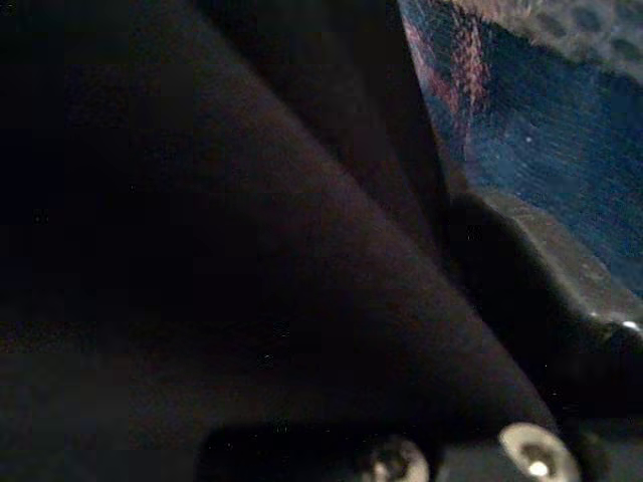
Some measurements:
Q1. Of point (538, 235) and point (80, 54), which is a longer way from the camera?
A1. point (538, 235)

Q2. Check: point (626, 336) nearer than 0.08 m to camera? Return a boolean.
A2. true

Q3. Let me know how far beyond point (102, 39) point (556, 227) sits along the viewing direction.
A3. about 0.025 m

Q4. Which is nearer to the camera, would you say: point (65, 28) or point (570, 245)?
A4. point (65, 28)

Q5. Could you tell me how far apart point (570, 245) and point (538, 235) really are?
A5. about 0.005 m

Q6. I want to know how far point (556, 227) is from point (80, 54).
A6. about 0.081 m

